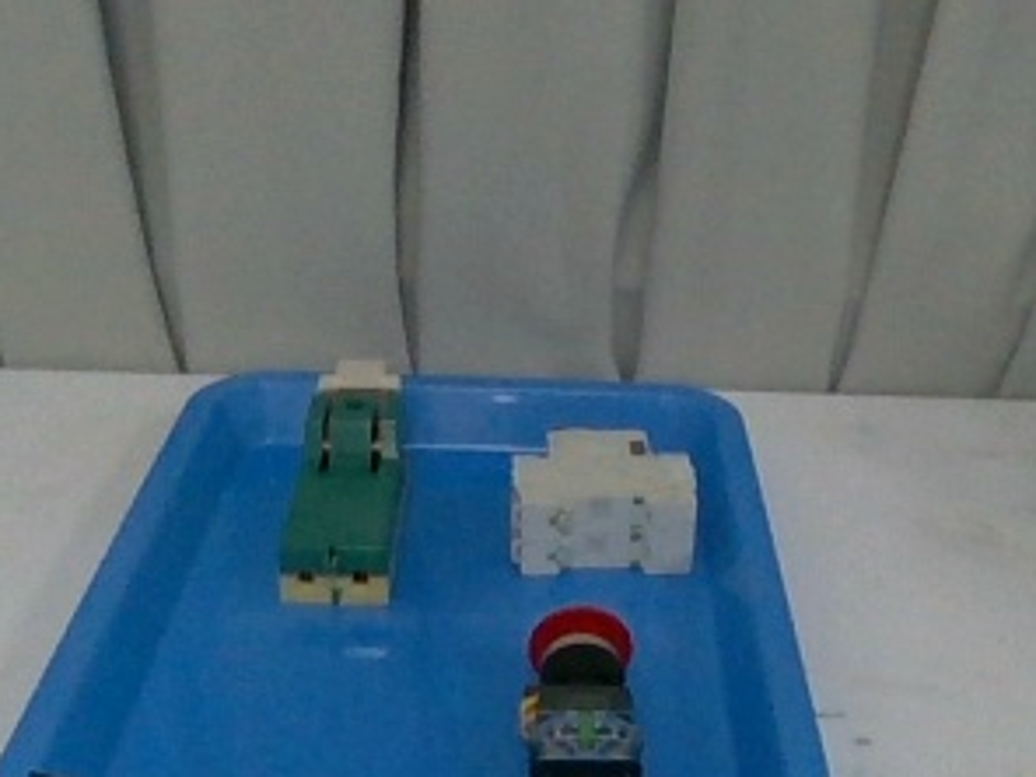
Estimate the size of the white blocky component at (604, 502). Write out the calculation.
Real span ≈ 7.4 cm
Opposite edges: (512, 502), (694, 502)
Apparent span = 694 - 512 = 182 px
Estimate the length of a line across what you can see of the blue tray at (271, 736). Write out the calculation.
Real span ≈ 25.7 cm
Opposite edges: (76, 618), (797, 641)
Apparent span = sqrt((797 - 76)^2 + (641 - 618)^2) = 721 px
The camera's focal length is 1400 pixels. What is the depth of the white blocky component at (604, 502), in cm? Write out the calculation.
Depth = focal length * real span / apparent span = 1400 * 7.4 / 182 = 56.9 cm
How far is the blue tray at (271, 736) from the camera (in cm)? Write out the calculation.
Depth = focal length * real span / apparent span = 1400 * 25.7 / 721 = 49.9 cm
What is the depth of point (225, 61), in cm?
64.1
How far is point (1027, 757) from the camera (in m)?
0.502
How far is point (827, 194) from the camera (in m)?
0.680
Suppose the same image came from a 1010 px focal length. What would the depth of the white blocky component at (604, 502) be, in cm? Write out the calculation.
Depth = focal length * real span / apparent span = 1010 * 7.4 / 182 = 41.1 cm
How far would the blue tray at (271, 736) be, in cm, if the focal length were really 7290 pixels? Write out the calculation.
Depth = focal length * real span / apparent span = 7290 * 25.7 / 721 = 259.9 cm
